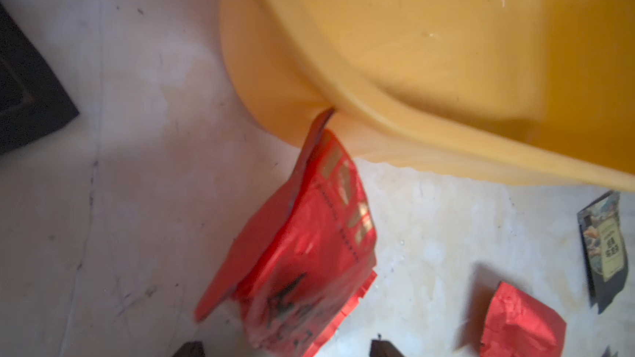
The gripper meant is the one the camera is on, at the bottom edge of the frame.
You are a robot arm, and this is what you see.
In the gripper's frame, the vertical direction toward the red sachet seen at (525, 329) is down.
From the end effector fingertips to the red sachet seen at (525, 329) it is 17 centimeters.
